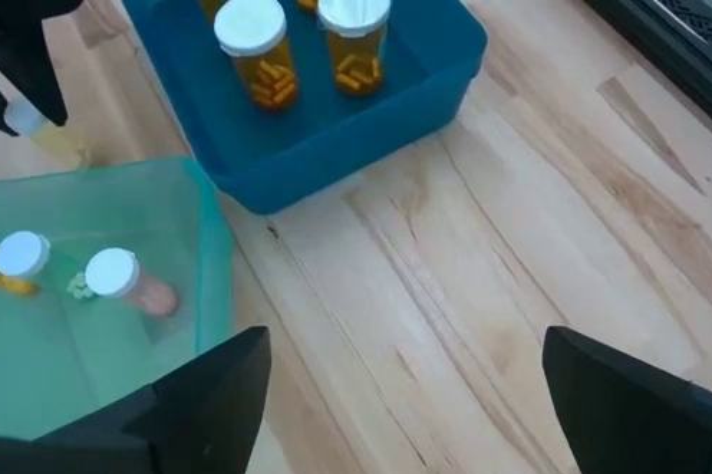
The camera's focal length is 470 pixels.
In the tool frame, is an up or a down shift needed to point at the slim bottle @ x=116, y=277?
It's down.
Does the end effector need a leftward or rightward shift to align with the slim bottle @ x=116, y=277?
It's left for the slim bottle @ x=116, y=277.
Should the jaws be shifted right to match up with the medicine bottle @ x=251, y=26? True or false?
False
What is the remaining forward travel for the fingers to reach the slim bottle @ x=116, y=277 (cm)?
Around 12.7 cm to go.
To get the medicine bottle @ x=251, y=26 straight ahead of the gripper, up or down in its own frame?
Move the gripper up.
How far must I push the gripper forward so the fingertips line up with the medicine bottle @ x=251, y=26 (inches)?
The medicine bottle @ x=251, y=26: 8.9 in.
